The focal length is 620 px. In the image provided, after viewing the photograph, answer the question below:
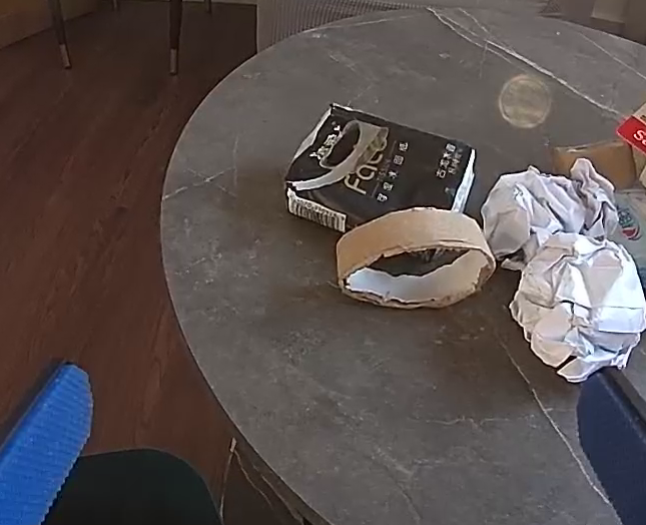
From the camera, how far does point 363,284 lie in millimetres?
238

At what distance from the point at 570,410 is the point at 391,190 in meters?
0.116

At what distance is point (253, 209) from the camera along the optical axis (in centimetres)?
27.8

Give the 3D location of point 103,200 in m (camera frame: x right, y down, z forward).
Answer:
(-0.395, -0.105, 1.058)

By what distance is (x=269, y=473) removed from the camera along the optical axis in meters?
0.192

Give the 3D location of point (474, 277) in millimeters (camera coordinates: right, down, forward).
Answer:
(59, 6, 235)

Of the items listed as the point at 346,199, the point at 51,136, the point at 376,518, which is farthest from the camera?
the point at 51,136

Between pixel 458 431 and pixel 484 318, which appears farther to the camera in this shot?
pixel 484 318

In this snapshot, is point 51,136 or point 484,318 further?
point 51,136

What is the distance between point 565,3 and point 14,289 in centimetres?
112.4

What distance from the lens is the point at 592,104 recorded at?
0.375 meters

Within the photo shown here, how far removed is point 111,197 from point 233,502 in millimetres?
675

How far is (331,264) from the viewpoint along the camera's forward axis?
258 millimetres

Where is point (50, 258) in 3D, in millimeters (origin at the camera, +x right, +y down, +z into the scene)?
(-449, 2, 948)

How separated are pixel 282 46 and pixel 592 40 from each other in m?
0.263

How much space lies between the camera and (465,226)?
22.8cm

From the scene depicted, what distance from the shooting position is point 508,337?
234mm

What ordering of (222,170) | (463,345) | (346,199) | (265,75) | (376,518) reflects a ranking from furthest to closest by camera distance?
(265,75)
(222,170)
(346,199)
(463,345)
(376,518)

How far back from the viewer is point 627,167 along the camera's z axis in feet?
0.906

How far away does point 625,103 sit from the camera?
1.249 feet

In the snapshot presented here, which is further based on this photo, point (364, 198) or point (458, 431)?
point (364, 198)

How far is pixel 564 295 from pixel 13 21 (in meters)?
1.731

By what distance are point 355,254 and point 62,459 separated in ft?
0.478
